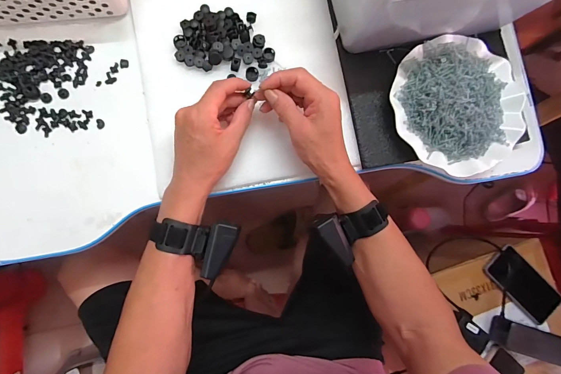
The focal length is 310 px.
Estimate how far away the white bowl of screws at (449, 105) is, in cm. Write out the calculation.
Endpoints: (457, 35), (457, 177)
Physical span ≈ 18.6 cm
Span in the image = 177 − 35 = 142 px
Distance = focal length × physical span ÷ span in the image = 310 × 18.6 ÷ 142 = 40.6 cm
